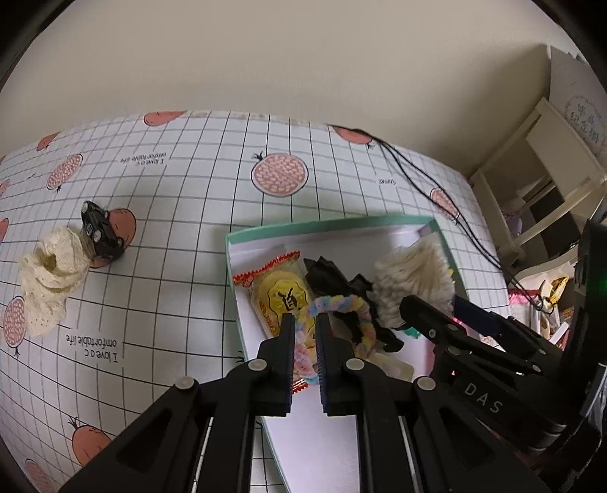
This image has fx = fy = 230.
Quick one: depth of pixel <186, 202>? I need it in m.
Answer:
0.204
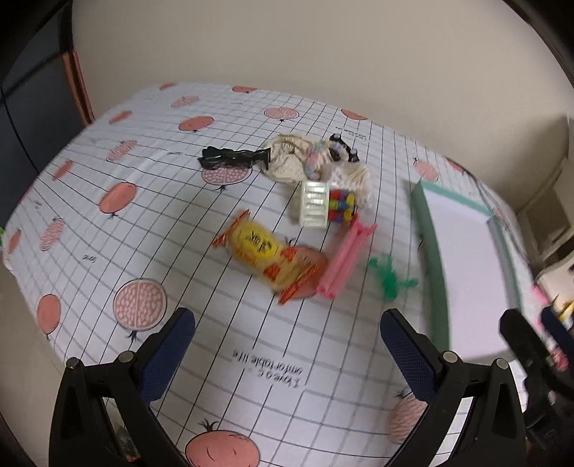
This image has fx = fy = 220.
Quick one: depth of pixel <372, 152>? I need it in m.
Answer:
0.362
